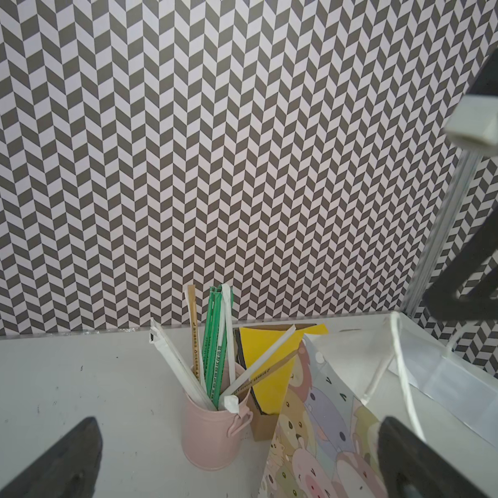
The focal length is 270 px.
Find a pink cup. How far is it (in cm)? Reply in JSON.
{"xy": [213, 429], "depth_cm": 36.7}
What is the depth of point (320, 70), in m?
0.543
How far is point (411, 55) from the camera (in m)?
0.577
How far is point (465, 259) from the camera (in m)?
0.142
